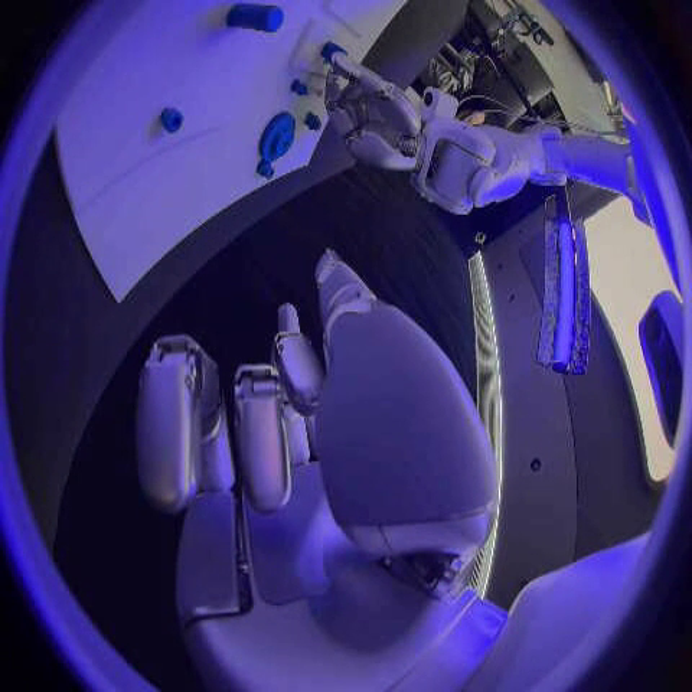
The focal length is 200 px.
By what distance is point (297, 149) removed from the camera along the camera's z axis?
27.0 centimetres

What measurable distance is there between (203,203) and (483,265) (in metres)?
2.887

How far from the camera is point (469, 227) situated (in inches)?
88.57

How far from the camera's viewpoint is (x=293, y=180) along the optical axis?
361 millimetres

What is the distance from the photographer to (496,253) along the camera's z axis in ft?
6.548

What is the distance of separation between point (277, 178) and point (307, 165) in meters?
0.102

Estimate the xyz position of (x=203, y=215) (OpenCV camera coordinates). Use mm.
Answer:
(-173, -132, 188)

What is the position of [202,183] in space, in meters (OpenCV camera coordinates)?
(-0.151, -0.142, 0.151)

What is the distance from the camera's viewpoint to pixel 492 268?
1928 mm

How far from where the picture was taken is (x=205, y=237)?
0.749 feet

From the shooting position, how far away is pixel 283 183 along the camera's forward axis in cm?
33.3

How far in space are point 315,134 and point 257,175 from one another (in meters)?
0.140

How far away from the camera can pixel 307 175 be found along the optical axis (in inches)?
15.75

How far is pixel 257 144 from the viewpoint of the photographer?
0.184 meters

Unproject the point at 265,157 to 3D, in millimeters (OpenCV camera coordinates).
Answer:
(-101, -203, 204)

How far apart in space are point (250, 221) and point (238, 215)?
0.052 metres
